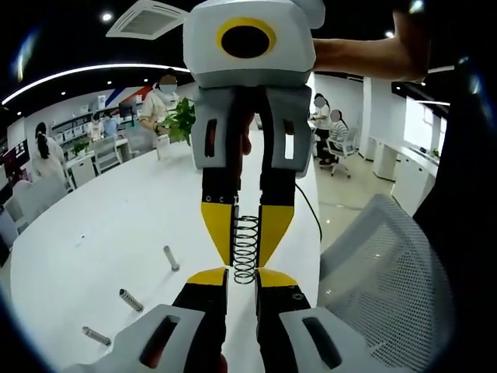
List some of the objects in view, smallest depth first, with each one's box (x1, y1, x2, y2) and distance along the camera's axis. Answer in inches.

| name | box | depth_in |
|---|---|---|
| metal bolt | [163, 246, 179, 272] | 10.1 |
| green potted plant | [162, 98, 196, 145] | 25.3 |
| white office chair | [125, 127, 154, 158] | 84.0 |
| white office chair | [325, 127, 358, 178] | 95.7 |

